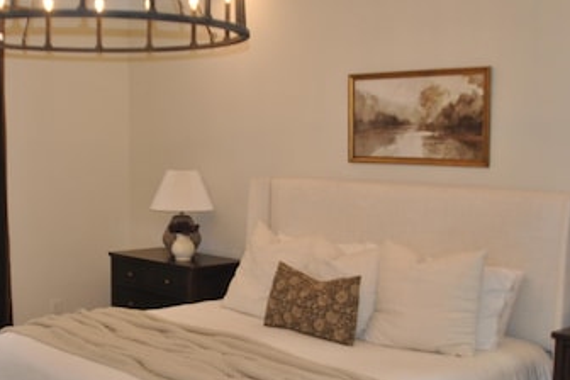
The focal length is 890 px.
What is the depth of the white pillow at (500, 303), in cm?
387.1
